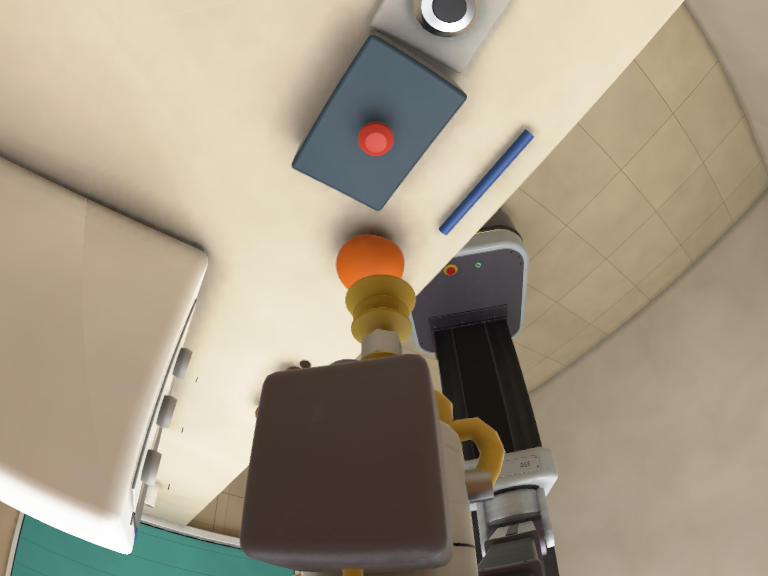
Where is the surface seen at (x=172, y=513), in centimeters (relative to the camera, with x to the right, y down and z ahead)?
(-106.7, 113.8, 150.0)

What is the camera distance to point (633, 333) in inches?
73.74

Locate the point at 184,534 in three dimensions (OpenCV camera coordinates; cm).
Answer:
(-118.0, 145.7, 173.0)

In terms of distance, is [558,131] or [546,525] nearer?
[558,131]

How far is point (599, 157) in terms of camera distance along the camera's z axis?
1.265 m

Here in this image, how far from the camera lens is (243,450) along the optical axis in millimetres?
825

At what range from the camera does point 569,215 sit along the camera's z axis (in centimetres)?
145.3

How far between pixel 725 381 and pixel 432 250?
1847 mm

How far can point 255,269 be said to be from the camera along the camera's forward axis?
44.3 centimetres

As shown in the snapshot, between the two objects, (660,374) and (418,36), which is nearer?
(418,36)

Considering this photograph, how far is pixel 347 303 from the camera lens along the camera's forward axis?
134 mm

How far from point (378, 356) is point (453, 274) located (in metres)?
1.245

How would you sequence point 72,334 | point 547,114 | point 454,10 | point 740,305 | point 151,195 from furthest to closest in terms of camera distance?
point 740,305 → point 151,195 → point 547,114 → point 72,334 → point 454,10

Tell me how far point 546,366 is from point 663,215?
3.816 feet

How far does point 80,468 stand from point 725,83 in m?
2.049

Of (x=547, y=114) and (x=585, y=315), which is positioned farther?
(x=585, y=315)

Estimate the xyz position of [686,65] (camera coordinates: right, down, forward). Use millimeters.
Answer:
(1145, -842, 958)

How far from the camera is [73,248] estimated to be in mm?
302

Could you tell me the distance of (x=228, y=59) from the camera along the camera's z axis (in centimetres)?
27.6

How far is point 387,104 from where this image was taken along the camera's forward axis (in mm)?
270

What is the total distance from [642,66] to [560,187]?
0.591 m

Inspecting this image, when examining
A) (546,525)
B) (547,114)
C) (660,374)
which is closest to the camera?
(547,114)

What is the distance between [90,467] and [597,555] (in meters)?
2.218
